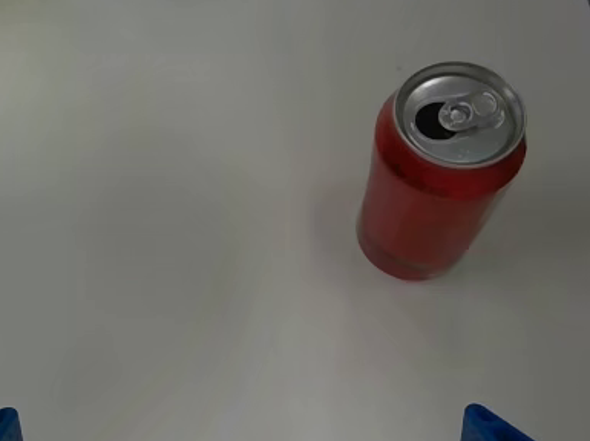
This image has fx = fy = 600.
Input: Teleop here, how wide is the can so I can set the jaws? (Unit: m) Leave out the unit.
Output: 0.063
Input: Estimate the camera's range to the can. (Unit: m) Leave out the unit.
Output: 0.251
